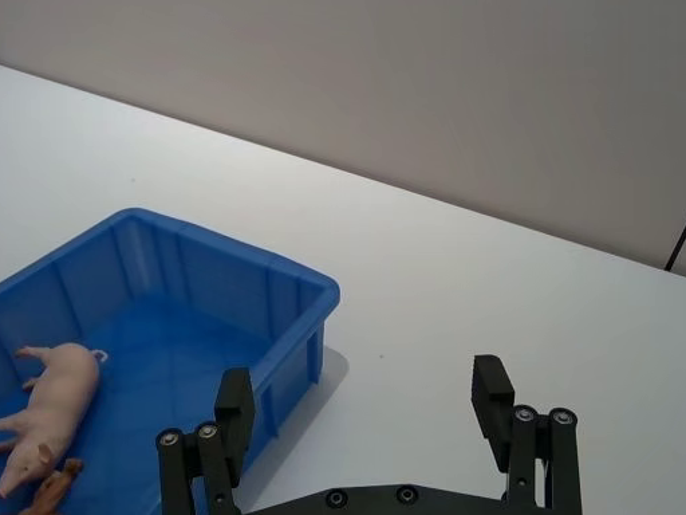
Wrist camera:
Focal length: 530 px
how far away is the point at (292, 417) from the camera in this shot
A. 19.7 inches B. 12.8 inches
B

Check the photo: how much farther is the point at (326, 213) than the point at (438, 299)?
A. 0.6 inches B. 2.1 inches C. 3.9 inches D. 1.1 inches
C

what depth is the point at (320, 140) at
A. 23.3 inches B. 12.1 inches
A

What depth does the camera see the point at (390, 193) at?
A. 21.5 inches B. 40.8 inches
A

